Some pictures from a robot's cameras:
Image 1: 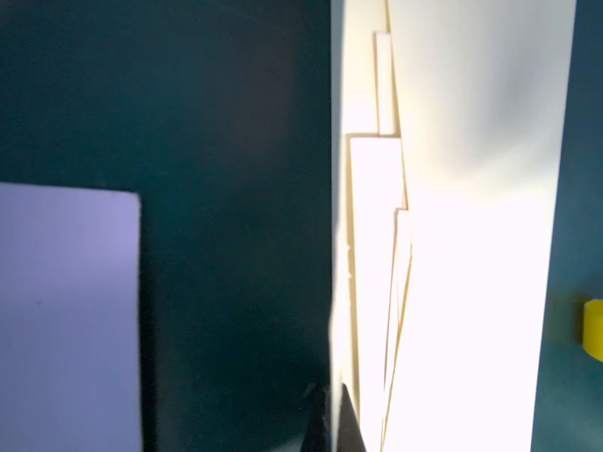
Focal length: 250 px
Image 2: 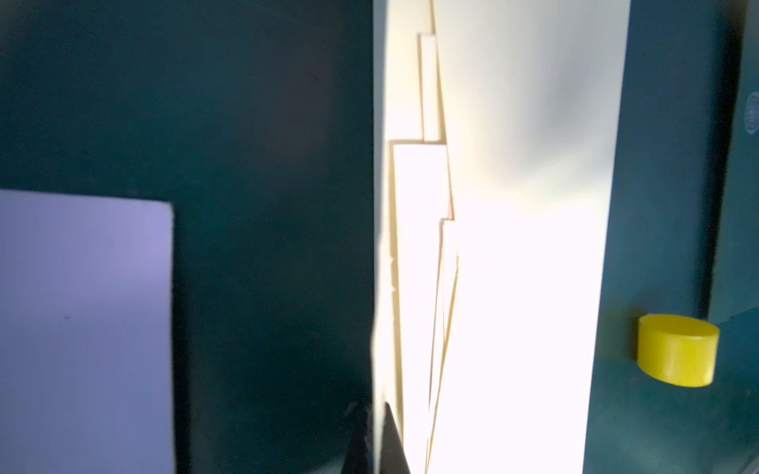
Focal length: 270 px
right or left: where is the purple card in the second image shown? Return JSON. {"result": "left"}
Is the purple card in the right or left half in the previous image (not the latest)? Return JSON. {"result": "left"}
